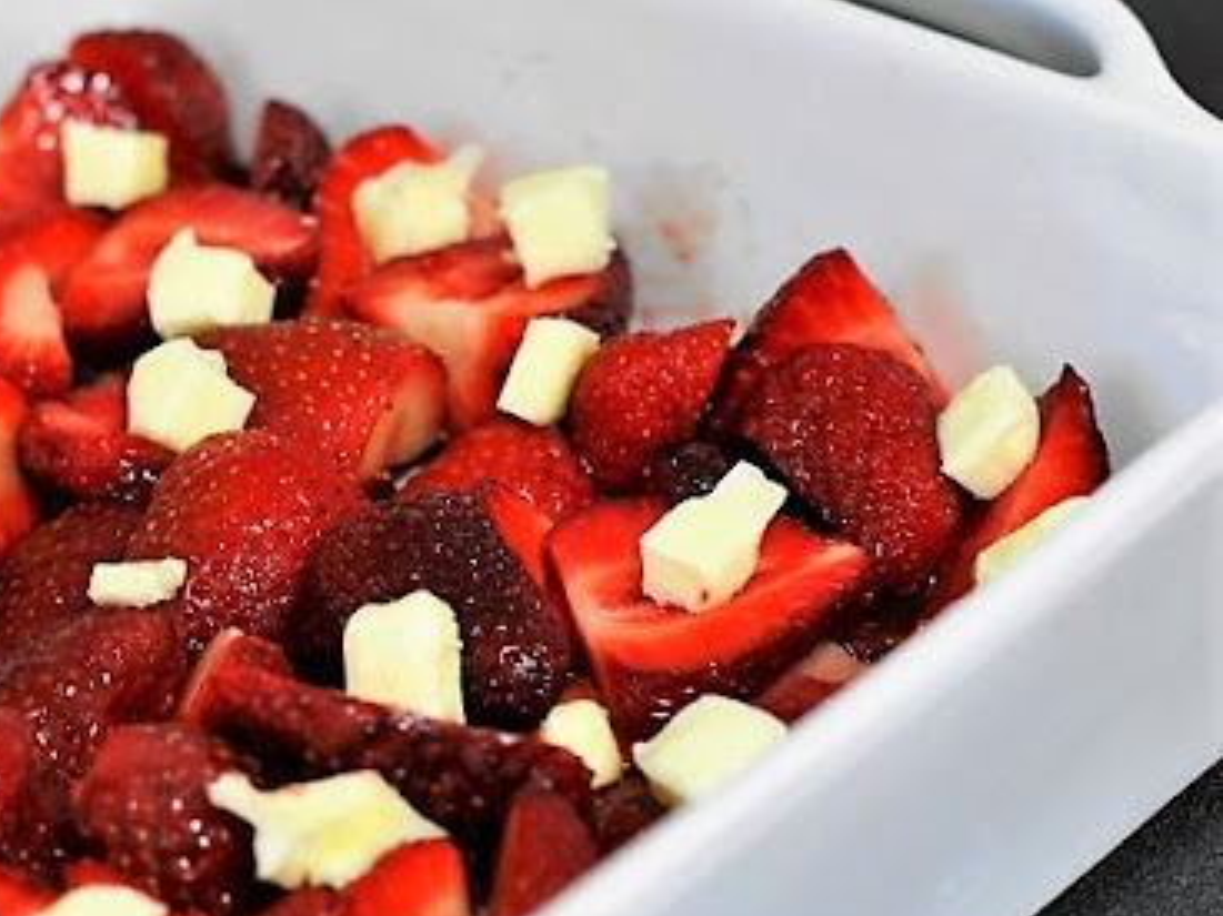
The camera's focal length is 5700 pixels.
Question: What is the depth value of the pat of butter at (321, 824) (centimetres)?
Answer: 58.0

Question: Give an estimate of the distance between the pat of butter at (321, 824) and the spot at pixel (704, 841). [centimetres]
Answer: 5.4

Question: From the camera's point of view, is the spot at pixel (704, 841) or the red strawberry at (691, 641) farther away?
Answer: red strawberry at (691, 641)

Question: I'd like to know which is nearer the camera: the spot at pixel (631, 168) or the spot at pixel (1214, 614).
Answer: spot at pixel (1214, 614)

Question: distance camera the spot at pixel (854, 4)
[centimetres]
Answer: 68.5

Question: how far away is the spot at pixel (1214, 614) from the red strawberry at (691, 641)
[centimetres]
Answer: 5.8

